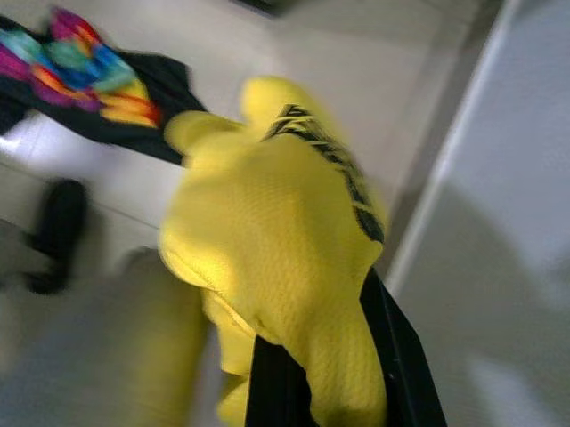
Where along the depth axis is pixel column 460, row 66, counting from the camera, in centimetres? approx. 61.8 centimetres
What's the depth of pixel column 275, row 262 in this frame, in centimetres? approx. 6.3 centimetres
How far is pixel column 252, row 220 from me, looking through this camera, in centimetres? approx. 6.7 centimetres
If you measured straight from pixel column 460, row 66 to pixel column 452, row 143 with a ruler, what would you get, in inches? approx. 5.9 inches
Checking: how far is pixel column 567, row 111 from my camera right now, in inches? approx. 14.9 inches
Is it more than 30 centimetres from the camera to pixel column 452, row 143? yes
